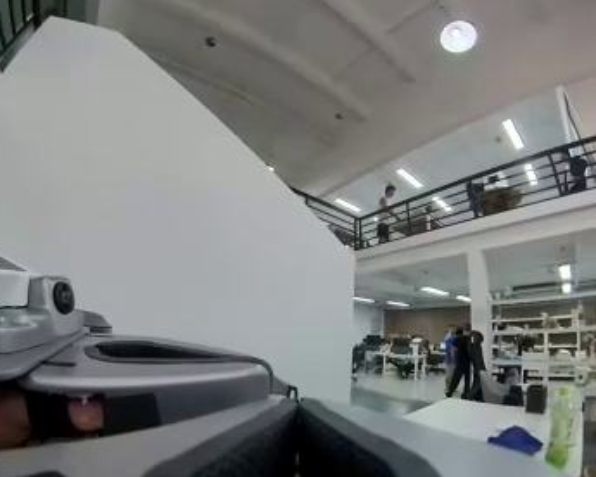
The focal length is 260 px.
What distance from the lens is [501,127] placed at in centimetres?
410.4

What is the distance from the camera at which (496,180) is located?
3.581 metres

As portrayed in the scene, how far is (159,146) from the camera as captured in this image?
1.830m

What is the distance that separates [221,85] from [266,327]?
195.50 inches

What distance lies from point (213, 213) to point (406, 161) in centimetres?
488.5

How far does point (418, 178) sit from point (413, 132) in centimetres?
145.2

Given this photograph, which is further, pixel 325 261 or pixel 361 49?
pixel 361 49

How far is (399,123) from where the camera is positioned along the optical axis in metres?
4.954

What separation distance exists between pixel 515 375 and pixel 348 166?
5.085 metres

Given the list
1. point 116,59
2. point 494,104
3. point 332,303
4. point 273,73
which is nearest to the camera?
point 116,59

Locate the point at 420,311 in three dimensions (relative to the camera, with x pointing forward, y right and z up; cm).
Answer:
(637.6, 328.9, -190.6)

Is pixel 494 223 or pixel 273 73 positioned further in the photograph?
pixel 273 73

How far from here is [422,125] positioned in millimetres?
4628

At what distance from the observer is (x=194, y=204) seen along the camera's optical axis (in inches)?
75.11

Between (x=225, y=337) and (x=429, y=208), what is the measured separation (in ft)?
13.632

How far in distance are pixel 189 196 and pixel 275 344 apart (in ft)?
4.613

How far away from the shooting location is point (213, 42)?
403.9 centimetres

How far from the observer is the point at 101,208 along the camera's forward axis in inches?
56.72

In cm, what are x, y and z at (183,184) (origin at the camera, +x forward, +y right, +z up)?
(189.0, -86.0, 42.6)

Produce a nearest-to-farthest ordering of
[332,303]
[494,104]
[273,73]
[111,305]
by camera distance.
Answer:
[111,305], [332,303], [494,104], [273,73]

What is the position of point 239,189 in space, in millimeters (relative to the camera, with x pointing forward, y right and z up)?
(2232, -506, 432)

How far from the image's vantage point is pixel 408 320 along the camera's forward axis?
21.139ft
